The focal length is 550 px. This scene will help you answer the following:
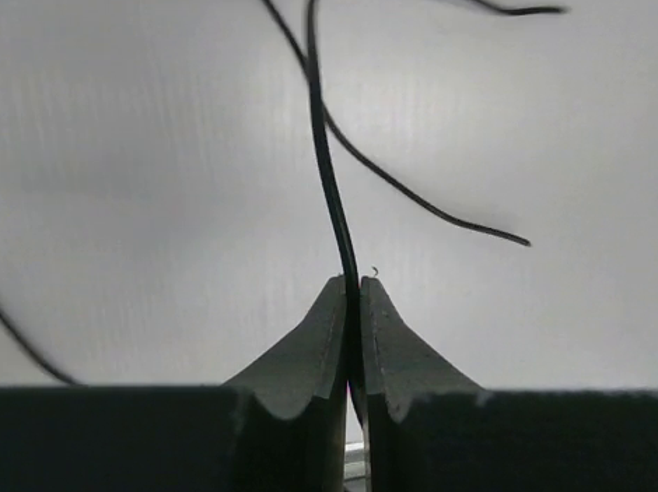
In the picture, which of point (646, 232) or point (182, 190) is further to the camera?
point (646, 232)

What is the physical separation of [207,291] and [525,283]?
16.3 centimetres

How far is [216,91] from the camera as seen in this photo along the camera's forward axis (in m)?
0.231

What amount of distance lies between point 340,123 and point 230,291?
0.092 meters

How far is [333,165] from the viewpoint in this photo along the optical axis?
0.249 m

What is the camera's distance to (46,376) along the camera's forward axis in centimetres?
25.0

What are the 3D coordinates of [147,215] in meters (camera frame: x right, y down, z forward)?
(-0.080, -0.013, 0.240)

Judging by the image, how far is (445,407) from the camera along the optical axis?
0.032 metres

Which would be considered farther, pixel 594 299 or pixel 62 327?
pixel 594 299

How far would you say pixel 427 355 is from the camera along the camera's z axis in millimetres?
89

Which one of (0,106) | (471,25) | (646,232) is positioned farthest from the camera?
(646,232)

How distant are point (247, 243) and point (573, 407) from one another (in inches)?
8.90

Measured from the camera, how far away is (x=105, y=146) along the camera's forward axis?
229 mm

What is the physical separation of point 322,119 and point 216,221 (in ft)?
0.216

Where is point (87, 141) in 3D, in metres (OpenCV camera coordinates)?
(-0.101, -0.043, 0.227)

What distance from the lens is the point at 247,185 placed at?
24.4 centimetres

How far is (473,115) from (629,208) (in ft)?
0.348

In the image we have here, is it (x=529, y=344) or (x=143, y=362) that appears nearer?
(x=143, y=362)

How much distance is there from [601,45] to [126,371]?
0.907ft

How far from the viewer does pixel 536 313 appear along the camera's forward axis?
291mm

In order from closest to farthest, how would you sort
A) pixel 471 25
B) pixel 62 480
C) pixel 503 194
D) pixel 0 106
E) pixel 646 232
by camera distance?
pixel 62 480 → pixel 0 106 → pixel 471 25 → pixel 503 194 → pixel 646 232

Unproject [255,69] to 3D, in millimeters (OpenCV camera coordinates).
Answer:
(-33, -75, 232)

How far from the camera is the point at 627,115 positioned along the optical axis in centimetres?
27.0
